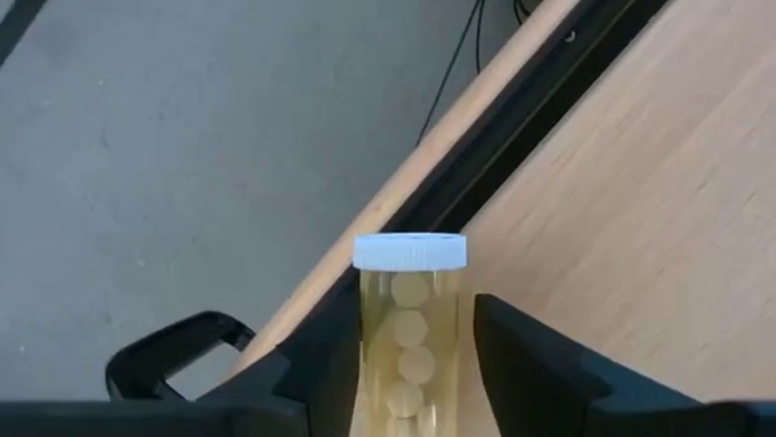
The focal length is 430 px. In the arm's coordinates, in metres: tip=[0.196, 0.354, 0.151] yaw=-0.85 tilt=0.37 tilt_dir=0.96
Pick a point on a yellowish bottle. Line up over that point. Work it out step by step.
Yellowish bottle: pixel (409, 349)
Where the gripper would land: (419, 319)
Offset right in the picture ≈ -0.002 m
Offset up in the picture ≈ -0.004 m
Picture right, in the arm's axes = (cos(yaw), sin(yaw)) = (cos(-0.85), sin(-0.85)) = (0.660, -0.751)
Picture up, in the arm's axes = (-sin(yaw), cos(yaw)) = (0.751, 0.660)
Move = offset right * picture right + offset up * picture up = -0.002 * (0.660, -0.751) + (-0.004) * (0.751, 0.660) = (-0.004, -0.001) m
Target = tip + move = (0.196, 0.354) + (-0.004, -0.001) = (0.192, 0.353) m
Length of the move = sqrt((-0.004)^2 + (-0.001)^2) = 0.004 m
Lined up before the move (within 0.02 m)? 0.004 < 0.02, so yes
